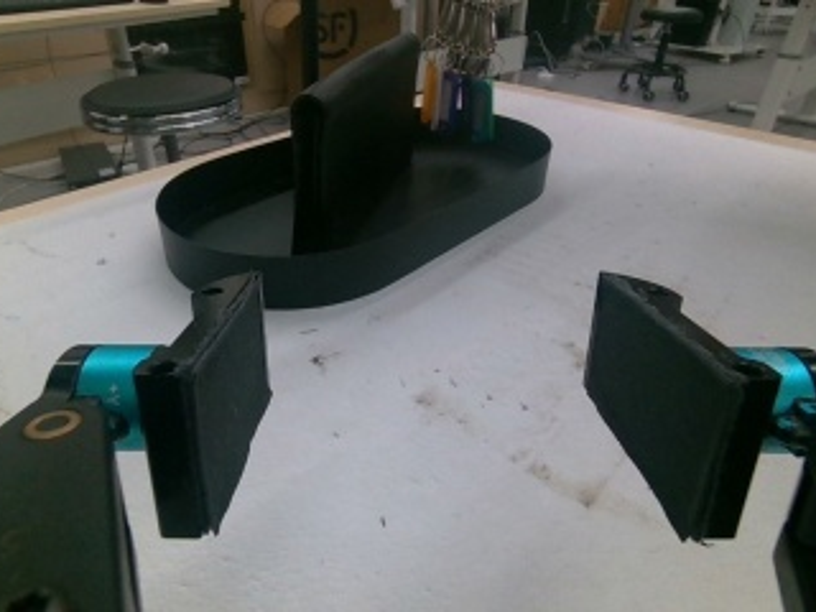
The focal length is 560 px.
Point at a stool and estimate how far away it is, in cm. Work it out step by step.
Pixel: (149, 105)
Endpoints: (82, 116), (238, 116)
Size in the image = 238 - 82 = 156 px
Actual size ≈ 28.9 cm
Distance = focal length × actual size / size in the image = 560 × 28.9 / 156 = 103.7 cm
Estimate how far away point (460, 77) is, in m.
0.418
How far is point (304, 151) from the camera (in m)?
0.255
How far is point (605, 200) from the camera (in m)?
0.387
